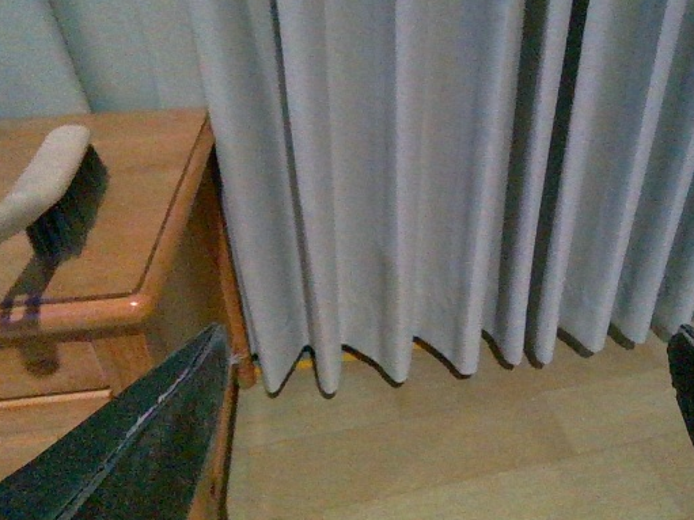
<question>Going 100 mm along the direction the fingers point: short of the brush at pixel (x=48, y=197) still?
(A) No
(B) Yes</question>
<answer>B</answer>
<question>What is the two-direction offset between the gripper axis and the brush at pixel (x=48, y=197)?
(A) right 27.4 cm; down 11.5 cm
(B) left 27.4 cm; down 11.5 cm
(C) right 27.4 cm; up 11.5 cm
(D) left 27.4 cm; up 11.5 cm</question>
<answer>B</answer>
